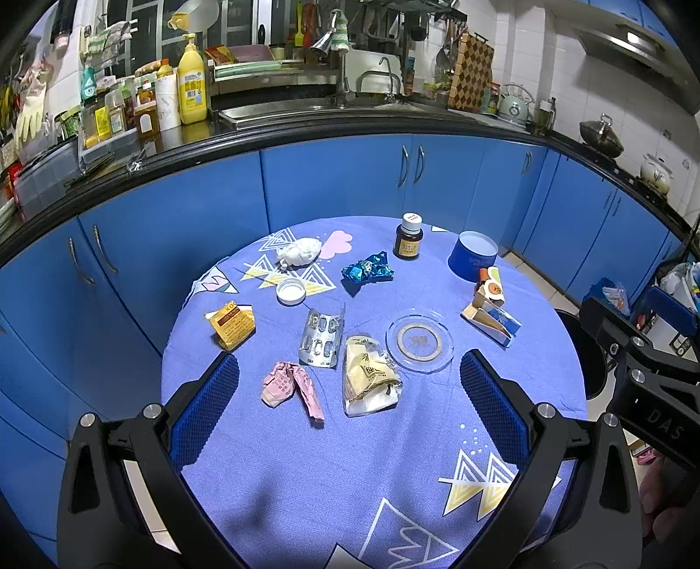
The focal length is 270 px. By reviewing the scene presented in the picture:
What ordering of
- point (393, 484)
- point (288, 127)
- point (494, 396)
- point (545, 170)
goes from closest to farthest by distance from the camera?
point (494, 396) < point (393, 484) < point (288, 127) < point (545, 170)

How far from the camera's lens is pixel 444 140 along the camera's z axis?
63.5 cm

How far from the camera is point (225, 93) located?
0.68 m

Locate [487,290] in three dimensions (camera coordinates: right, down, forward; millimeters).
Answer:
(191, 12, 337)

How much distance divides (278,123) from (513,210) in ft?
3.95

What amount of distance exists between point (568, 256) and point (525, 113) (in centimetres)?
87.4

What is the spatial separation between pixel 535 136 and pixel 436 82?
0.55 m

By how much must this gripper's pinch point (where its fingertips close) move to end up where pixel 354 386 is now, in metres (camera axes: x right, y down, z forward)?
(0.005, 0.066, 0.115)

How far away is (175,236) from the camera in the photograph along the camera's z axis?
16.74 inches

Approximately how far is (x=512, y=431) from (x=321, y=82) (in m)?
1.13

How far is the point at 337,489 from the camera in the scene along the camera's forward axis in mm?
186

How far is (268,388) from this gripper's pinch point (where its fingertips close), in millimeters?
155

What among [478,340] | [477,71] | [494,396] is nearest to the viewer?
[494,396]

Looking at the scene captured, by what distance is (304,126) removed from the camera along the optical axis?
1.454 feet

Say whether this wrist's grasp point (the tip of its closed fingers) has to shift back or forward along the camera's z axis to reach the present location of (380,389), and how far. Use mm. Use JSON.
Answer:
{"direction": "forward", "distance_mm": 117}

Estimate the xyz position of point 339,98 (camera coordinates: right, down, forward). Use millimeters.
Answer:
(-33, -650, 799)

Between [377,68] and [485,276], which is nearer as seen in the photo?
[485,276]

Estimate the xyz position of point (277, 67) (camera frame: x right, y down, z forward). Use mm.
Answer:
(-210, -635, 591)

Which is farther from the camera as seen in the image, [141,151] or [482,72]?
[482,72]

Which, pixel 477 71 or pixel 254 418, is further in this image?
pixel 477 71

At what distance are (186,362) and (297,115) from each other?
480mm

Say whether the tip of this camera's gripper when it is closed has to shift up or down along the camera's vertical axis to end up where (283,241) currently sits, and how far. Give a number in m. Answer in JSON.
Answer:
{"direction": "up", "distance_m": 0.104}

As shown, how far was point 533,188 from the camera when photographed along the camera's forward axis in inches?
45.79

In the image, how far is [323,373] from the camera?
0.28 meters

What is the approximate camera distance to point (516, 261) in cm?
144.0

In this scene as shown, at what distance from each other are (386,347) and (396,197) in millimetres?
480

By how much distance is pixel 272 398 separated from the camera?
9.53 inches
